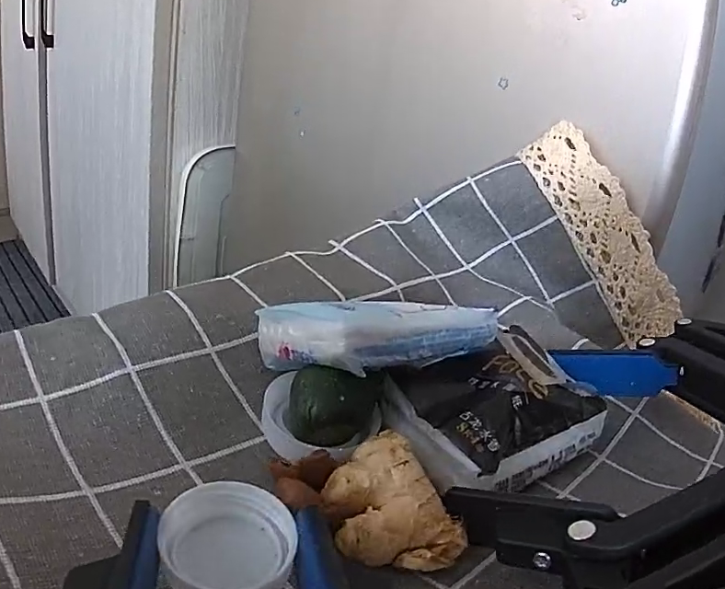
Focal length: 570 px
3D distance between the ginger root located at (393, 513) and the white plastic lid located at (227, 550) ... 0.050 meters
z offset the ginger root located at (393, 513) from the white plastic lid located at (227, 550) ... 0.033 meters
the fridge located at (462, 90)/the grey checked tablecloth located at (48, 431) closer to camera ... the grey checked tablecloth
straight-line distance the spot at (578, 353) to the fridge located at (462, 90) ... 0.196 meters
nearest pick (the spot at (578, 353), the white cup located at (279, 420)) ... the white cup located at (279, 420)
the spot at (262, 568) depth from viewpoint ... 0.106 meters
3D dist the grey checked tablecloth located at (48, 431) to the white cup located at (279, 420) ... 0.073 meters
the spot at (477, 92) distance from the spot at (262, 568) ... 0.306 meters
